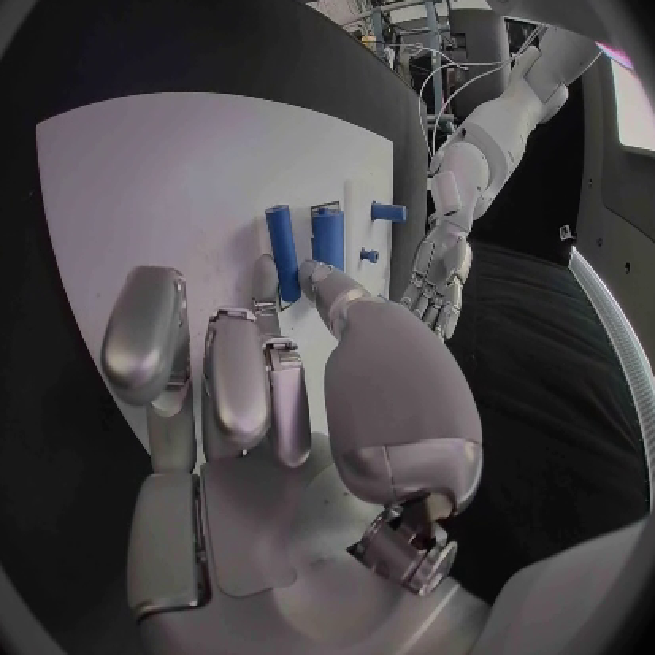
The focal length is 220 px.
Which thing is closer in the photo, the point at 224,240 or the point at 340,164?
the point at 224,240

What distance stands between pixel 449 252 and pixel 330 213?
21.5 centimetres

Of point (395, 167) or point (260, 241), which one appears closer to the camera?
point (260, 241)

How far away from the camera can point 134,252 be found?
76 millimetres

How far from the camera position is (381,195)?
292 mm

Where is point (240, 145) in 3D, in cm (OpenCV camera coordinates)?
(-5.5, -9.4, 11.0)

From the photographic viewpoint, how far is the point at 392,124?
0.292 m

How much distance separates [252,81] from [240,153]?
1.86 inches

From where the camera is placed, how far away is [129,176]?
0.211ft

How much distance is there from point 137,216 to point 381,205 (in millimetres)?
251

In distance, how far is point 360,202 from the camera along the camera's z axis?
242 mm

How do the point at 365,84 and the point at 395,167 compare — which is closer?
the point at 365,84

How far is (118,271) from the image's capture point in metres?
0.071

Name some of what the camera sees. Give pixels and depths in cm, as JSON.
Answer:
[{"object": "wider blue block", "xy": [327, 230], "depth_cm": 15.8}]

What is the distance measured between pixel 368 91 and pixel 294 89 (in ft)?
0.514

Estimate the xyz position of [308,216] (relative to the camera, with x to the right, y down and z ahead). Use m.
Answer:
(-0.016, -0.077, 0.174)

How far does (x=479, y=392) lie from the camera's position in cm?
89.9

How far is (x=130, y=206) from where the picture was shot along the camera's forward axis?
0.227ft
